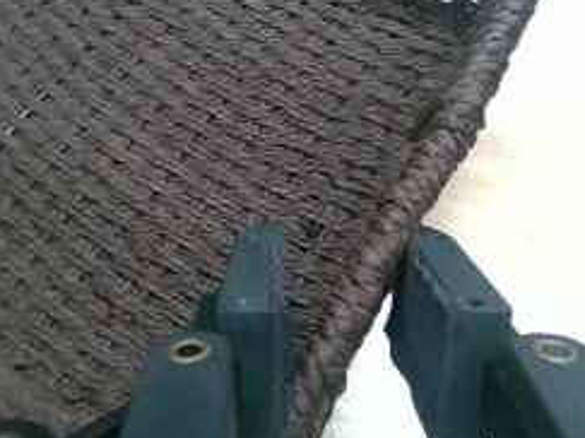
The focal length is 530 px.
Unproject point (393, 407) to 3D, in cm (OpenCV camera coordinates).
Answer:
(3.8, 7.1, 19.4)

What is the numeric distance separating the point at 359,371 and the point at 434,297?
12.9 centimetres

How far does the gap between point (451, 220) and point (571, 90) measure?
97 mm

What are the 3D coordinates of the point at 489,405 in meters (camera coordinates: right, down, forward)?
(0.029, 0.027, 0.075)

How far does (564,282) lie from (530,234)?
2.4 centimetres

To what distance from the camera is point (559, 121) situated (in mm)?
249

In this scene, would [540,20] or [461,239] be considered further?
[540,20]

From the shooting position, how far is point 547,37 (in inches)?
10.73

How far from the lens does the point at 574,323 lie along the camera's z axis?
8.10 inches

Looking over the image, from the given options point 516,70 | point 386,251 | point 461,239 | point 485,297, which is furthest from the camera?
point 516,70

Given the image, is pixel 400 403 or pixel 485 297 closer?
pixel 485 297

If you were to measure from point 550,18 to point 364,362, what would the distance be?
0.210 m

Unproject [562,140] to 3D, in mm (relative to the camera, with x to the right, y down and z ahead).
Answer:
(126, -36, 244)

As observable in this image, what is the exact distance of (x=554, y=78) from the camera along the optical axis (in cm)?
26.1

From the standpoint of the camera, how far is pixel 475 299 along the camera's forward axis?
0.076 m

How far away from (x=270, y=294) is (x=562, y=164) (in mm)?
205

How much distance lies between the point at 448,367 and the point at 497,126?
200 millimetres

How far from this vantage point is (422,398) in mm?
84

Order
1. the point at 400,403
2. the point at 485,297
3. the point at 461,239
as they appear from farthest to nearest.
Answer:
the point at 461,239 → the point at 400,403 → the point at 485,297

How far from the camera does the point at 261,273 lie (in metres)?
0.087

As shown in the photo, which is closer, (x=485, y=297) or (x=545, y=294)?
(x=485, y=297)

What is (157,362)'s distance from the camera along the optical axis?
0.226 feet

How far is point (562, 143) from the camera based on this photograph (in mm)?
243
